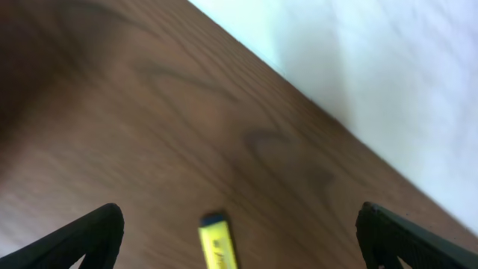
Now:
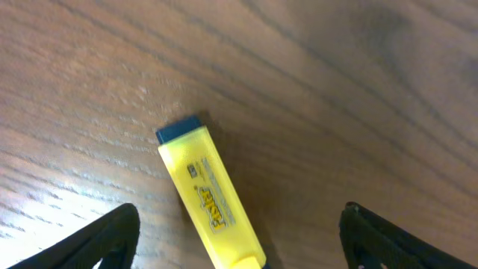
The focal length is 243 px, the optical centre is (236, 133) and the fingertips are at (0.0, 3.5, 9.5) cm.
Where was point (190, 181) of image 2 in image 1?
[213, 249]
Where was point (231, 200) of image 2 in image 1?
[232, 263]
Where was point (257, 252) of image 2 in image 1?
out of view
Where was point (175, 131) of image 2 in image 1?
[209, 220]
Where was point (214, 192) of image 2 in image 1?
[224, 257]
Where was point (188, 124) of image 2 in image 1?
[217, 218]
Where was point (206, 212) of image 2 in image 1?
[218, 266]
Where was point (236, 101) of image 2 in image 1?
[241, 207]
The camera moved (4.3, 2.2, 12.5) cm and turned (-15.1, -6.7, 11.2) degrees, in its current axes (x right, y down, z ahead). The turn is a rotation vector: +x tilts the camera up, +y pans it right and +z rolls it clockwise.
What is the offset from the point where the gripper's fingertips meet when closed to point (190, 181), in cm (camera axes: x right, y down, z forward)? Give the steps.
Same point in image 1: (213, 249)
Lens distortion: small
Without the rotation = (213, 249) rotated by (15.1, 6.7, -11.2) degrees = (257, 177)
Shift in x = 257 - 190 = 67 px
Pixels from centre = 257 - 236 = 21 px
Depth = (focal length * move right - pixels from centre * move ahead) / shift = (243 * 4.3 - 21 * 12.5) / 67 = (1044.9 - 262.5) / 67 = 782.4 / 67 = 11.7 cm
Right of the camera = (x - centre x) * depth / focal length = (190 - 236) * 11.7 / 243 = -2.2 cm
Down from the camera = (y - centre y) * depth / focal length = (181 - 133) * 11.7 / 243 = 2.3 cm
From the fingertips = (right, down, depth) - fingertips = (-2.2, 2.3, 11.7) - (0.0, 3.5, 9.5) = (-2.2, -1.2, 2.2) cm
Between the fingers? no
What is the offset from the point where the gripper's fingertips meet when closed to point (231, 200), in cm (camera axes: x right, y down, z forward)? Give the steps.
Same point in image 1: (232, 263)
Lens distortion: small
Without the rotation = (232, 263) rotated by (15.1, 6.7, -11.2) degrees = (277, 186)
Shift in x = 277 - 231 = 46 px
Pixels from centre = 277 - 236 = 41 px
Depth = (focal length * move right - pixels from centre * move ahead) / shift = (243 * 4.3 - 41 * 12.5) / 46 = (1044.9 - 512.5) / 46 = 532.4 / 46 = 11.6 cm
Right of the camera = (x - centre x) * depth / focal length = (231 - 236) * 11.6 / 243 = -0.2 cm
Down from the camera = (y - centre y) * depth / focal length = (200 - 133) * 11.6 / 243 = 3.2 cm
From the fingertips = (right, down, depth) - fingertips = (-0.2, 3.2, 11.6) - (0.0, 3.5, 9.5) = (-0.2, -0.3, 2.1) cm
Between the fingers? no
